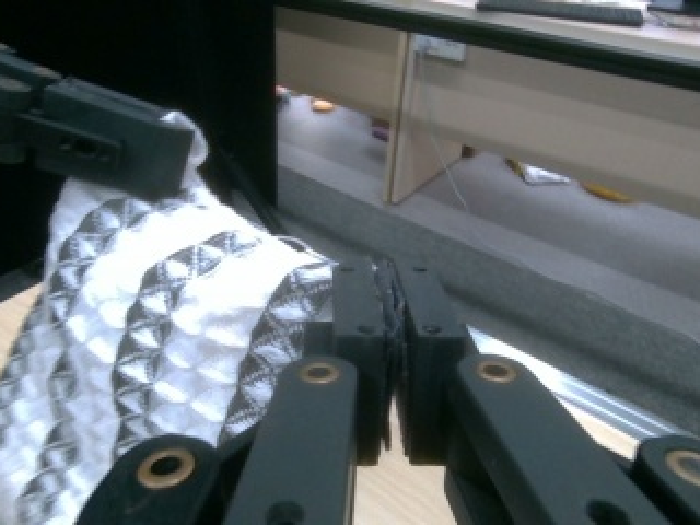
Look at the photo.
From the viewpoint of this photo, the spot at pixel (362, 117) is 2.56m away.
The image puts the spot at pixel (528, 149) at a depth of 1.48m.
Between the spot at pixel (320, 309) and the spot at pixel (620, 211), the lens is nearest to the spot at pixel (320, 309).
The image puts the spot at pixel (12, 88) at a depth of 0.12m.
